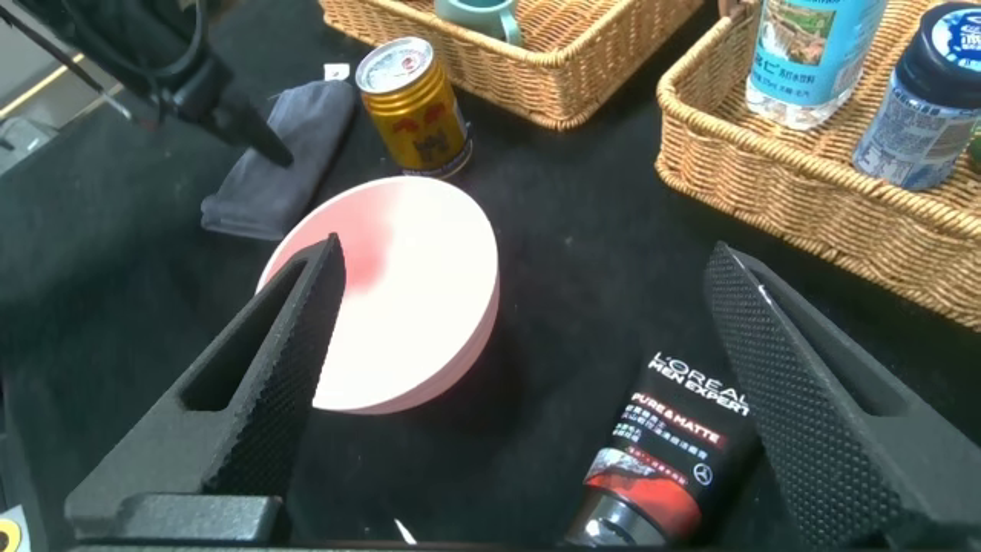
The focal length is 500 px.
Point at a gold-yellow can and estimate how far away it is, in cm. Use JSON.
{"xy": [400, 77], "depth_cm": 34.7}
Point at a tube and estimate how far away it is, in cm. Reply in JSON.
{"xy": [685, 437], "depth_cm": 24.1}
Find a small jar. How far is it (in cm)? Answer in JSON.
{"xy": [914, 143], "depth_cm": 26.5}
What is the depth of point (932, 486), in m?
0.066
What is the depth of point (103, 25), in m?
0.312
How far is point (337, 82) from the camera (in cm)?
48.2
